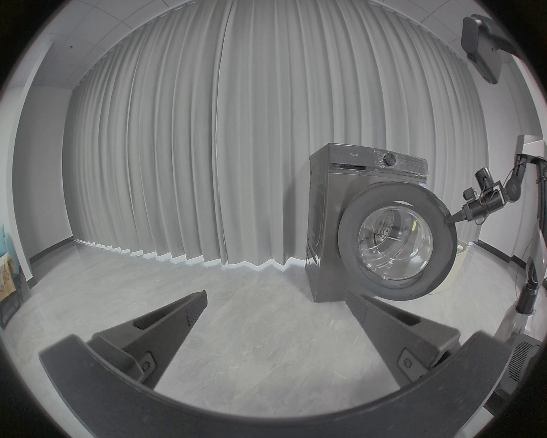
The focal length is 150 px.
Prompt: What's the camera's distance to the spot at (344, 92), in cm? Number only.
Response: 83.6

Prompt: How much distance separates the camera from the spot at (189, 187), in cm? Number only.
Response: 104.3

Prompt: The spot at (139, 204) vs the spot at (223, 111), which is nearer the lens?
Response: spot at (223, 111)

Prompt: What distance is the spot at (279, 233) from the camera at, in cm? Number only.
Response: 108.4

Prompt: please estimate depth for the spot at (165, 279)
[cm] Number only.
Response: 94.5

Prompt: Camera distance of the spot at (178, 204), in cm? Number only.
Response: 104.6

Prompt: Please compute the straight-line distance between the spot at (223, 111) and the spot at (139, 204). [cm] Number only.
Response: 110.5

